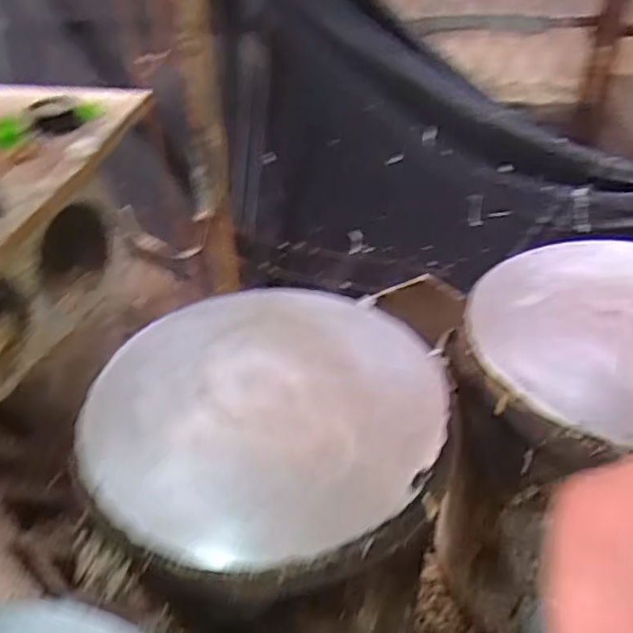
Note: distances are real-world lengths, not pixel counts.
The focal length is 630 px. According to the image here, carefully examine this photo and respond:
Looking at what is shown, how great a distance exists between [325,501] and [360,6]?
1.057 meters

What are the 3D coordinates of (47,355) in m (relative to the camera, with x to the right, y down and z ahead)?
(-0.339, 0.049, 0.767)

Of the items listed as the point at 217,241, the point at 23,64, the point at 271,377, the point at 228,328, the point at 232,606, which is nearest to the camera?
the point at 232,606

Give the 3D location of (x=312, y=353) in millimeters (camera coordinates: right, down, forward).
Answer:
(-5, 41, 695)

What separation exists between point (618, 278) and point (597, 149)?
716mm

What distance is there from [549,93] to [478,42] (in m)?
0.196

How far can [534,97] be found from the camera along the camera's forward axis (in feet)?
4.665

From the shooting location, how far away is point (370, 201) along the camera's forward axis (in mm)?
1455

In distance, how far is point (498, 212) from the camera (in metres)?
1.416

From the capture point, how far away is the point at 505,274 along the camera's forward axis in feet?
2.654

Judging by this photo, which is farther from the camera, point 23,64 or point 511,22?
point 23,64

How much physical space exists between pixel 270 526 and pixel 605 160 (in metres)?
1.146

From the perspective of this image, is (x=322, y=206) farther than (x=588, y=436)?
Yes

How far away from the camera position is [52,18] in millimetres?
1471

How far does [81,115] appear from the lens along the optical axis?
86.2 cm

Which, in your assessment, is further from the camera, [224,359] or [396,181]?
[396,181]

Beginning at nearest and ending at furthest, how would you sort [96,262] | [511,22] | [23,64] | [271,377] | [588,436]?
[588,436]
[271,377]
[96,262]
[511,22]
[23,64]

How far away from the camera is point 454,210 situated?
1.440 m

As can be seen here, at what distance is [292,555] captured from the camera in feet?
1.682

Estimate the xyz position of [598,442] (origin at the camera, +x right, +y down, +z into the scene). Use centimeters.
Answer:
(26.2, 11.8, 60.0)

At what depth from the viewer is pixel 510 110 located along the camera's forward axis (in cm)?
138.1

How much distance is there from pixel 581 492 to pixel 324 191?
4.426 feet

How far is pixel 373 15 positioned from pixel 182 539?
1.119 metres
